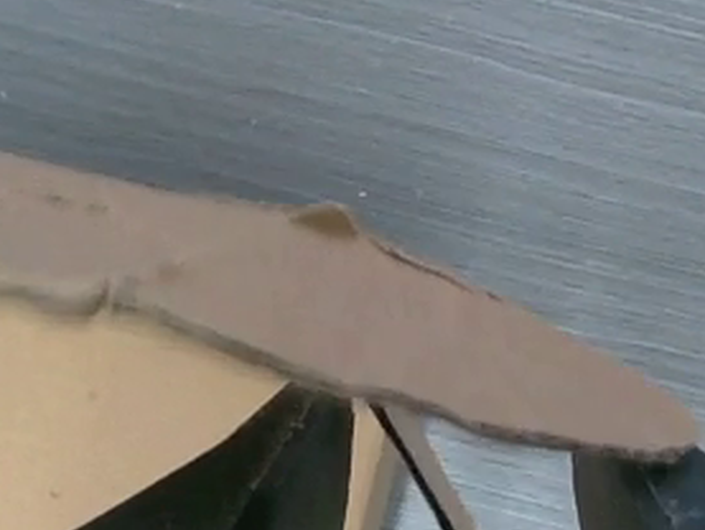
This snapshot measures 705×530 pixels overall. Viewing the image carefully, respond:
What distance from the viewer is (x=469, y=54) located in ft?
1.332

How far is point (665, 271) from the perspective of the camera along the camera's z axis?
0.383m

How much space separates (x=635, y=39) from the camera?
39.8 cm

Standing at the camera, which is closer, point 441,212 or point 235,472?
point 235,472

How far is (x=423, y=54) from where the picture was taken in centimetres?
40.8

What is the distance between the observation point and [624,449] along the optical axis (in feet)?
0.336

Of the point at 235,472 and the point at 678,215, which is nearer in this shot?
the point at 235,472

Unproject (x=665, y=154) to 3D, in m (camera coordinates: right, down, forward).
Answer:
(0.126, -0.044, 0.390)

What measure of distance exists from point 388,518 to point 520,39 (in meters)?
0.198

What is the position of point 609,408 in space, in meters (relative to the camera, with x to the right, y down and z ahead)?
(0.031, 0.017, 0.116)

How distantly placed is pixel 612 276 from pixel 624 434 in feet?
0.948

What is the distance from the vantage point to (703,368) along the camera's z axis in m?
0.376

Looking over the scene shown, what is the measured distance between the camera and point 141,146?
0.417 metres

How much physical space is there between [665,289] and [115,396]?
0.697ft

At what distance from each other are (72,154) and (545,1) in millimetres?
203

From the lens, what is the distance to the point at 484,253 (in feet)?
1.290

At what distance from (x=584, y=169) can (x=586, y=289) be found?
0.158 ft

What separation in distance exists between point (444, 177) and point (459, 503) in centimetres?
12.7

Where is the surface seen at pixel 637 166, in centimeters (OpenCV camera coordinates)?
(11.4, -3.9, 39.1)

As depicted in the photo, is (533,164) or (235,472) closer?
(235,472)

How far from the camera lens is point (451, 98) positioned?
0.404m
